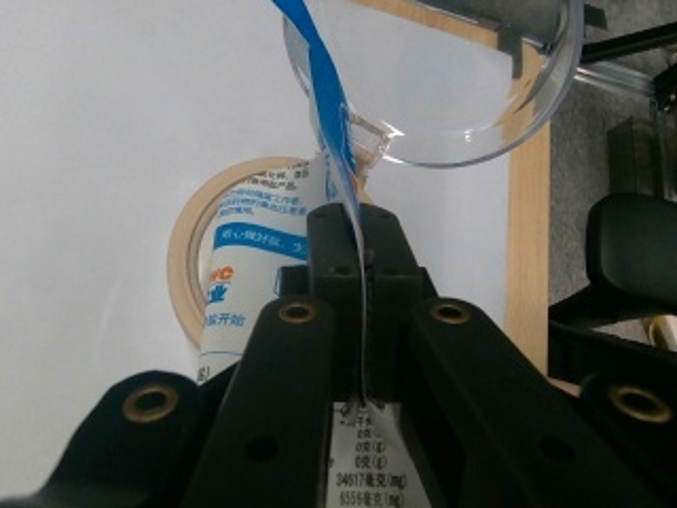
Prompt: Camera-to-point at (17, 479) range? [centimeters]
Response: In camera coordinates, the point at (17, 479) has a depth of 19.1 cm.

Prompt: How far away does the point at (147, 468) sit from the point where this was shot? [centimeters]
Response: From the lens, the point at (147, 468) is about 5.0 cm away.

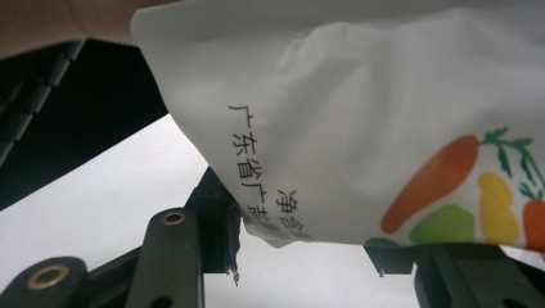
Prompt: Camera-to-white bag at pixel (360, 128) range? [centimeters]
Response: In camera coordinates, the white bag at pixel (360, 128) has a depth of 5.9 cm.

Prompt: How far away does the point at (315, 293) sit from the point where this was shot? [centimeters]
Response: From the lens, the point at (315, 293) is about 18.5 cm away.

